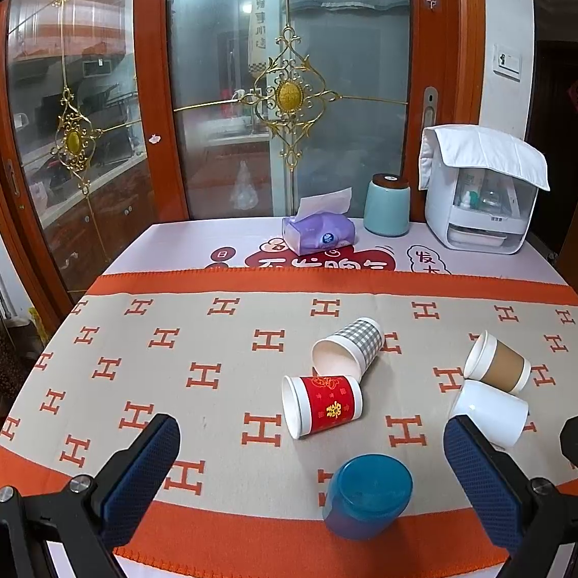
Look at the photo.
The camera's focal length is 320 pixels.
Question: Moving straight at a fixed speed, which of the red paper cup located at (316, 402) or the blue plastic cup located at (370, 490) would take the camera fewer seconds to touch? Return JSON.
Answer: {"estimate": "the blue plastic cup"}

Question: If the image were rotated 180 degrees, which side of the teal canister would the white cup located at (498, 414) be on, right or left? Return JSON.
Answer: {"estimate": "left"}

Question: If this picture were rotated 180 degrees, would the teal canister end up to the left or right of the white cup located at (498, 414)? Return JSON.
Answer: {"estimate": "right"}

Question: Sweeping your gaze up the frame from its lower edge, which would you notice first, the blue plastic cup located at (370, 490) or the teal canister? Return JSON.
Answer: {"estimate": "the blue plastic cup"}

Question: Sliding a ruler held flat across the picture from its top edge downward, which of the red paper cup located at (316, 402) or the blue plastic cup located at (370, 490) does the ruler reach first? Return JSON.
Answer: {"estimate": "the red paper cup"}

